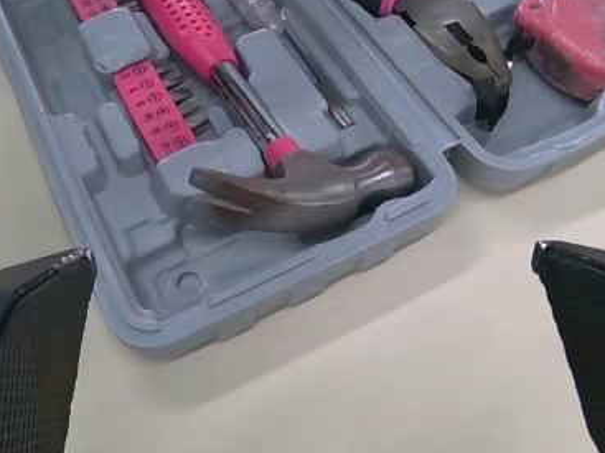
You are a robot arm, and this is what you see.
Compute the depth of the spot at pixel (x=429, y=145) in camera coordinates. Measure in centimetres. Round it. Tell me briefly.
From where the picture was taken, the spot at pixel (x=429, y=145) is about 23 cm away.
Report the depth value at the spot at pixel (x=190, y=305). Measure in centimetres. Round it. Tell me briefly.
From the viewpoint of this photo, the spot at pixel (x=190, y=305) is 20 cm away.
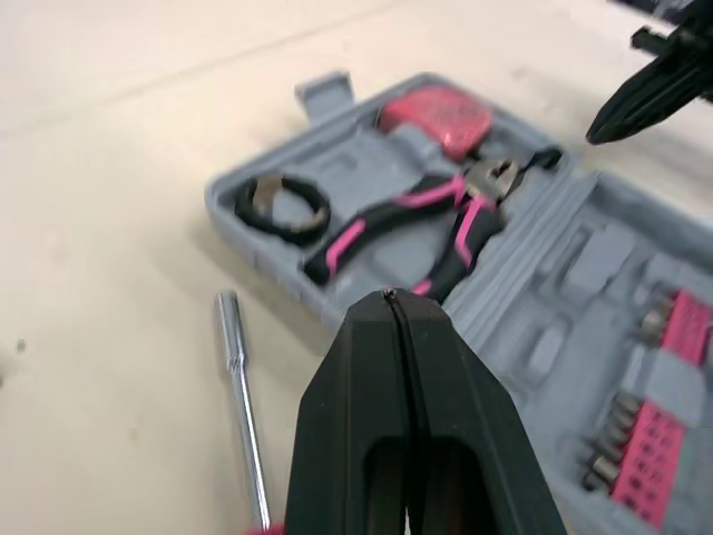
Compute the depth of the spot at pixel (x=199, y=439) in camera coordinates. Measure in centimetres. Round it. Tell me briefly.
From where the picture was taken, the spot at pixel (x=199, y=439) is about 14 cm away.
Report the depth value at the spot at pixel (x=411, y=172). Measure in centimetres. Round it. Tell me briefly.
From the viewpoint of this photo, the spot at pixel (x=411, y=172) is 22 cm away.
